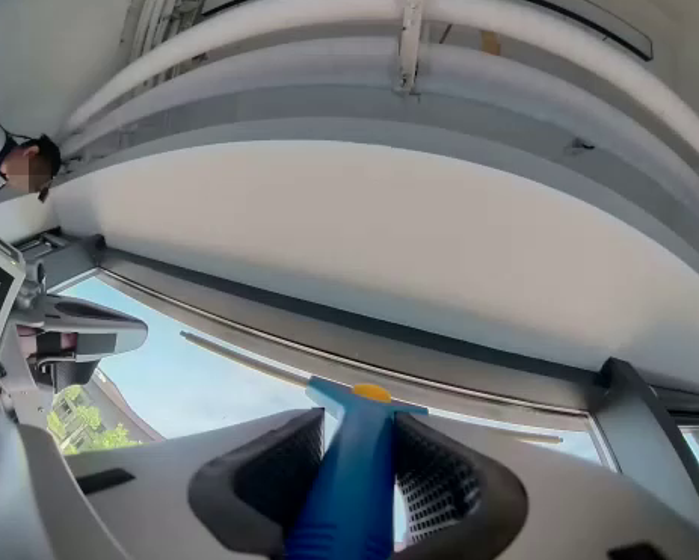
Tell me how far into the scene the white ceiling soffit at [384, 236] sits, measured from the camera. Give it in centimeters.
35.3
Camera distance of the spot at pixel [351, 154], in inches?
12.7
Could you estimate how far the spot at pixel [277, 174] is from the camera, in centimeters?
36.7
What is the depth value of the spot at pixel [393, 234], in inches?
13.7
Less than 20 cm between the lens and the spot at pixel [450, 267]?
No.
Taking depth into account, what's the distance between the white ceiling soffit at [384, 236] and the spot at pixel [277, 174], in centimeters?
20.8
